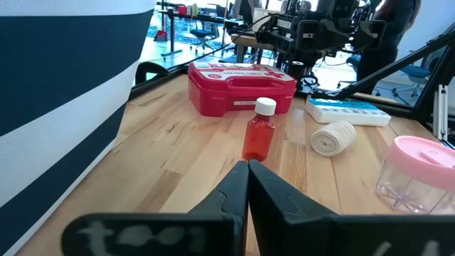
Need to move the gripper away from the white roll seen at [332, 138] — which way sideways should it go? Left.
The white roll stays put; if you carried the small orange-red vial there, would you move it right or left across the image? Right.
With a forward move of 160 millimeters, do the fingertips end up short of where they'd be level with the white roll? Yes.
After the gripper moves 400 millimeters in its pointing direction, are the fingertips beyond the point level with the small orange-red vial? Yes.
